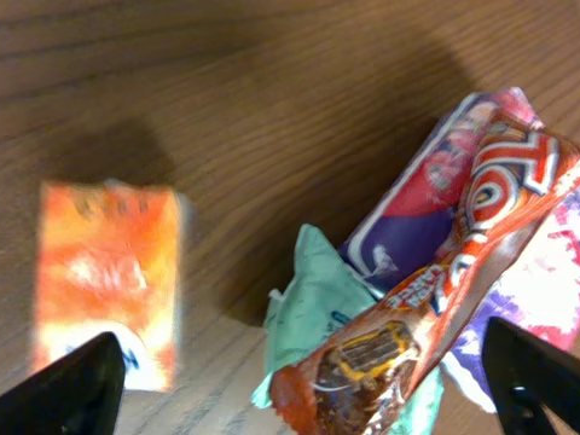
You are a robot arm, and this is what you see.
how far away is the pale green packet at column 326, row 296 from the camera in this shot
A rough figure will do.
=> approximately 18 centimetres
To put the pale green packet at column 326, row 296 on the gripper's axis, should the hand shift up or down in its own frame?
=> down
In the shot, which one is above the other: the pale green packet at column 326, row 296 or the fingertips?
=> the pale green packet at column 326, row 296
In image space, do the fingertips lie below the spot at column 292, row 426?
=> no
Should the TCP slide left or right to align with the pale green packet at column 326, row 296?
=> right
